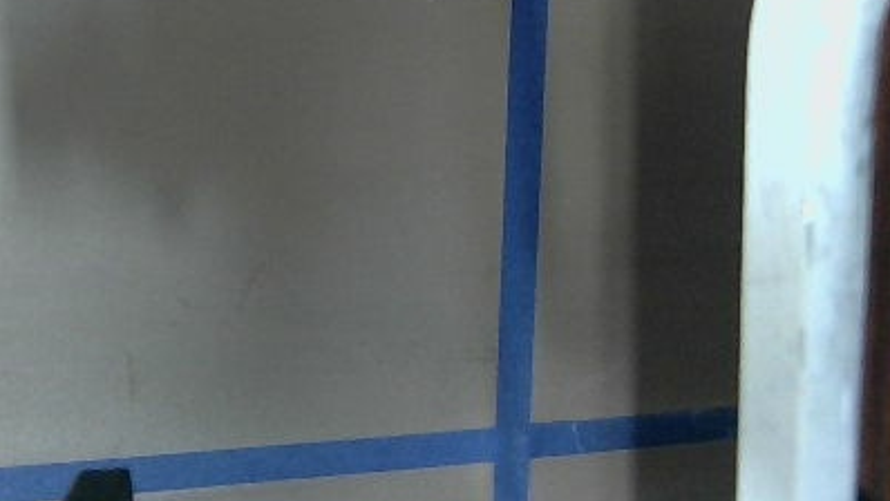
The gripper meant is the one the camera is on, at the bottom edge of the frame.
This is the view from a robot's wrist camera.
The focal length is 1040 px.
(1) how far is the white handle at (x=803, y=242) off the gripper centerline, left or right? In centimetres, please. A rough figure will do.
Solution: right by 5 cm
(2) depth from camera for the white handle at (x=803, y=242)
In centimetres, please. A rough figure will do.
Solution: 14 cm
(3) Would you say the end effector should go up or down, in its camera view, to point directly at the white handle at (x=803, y=242)?
Solution: up
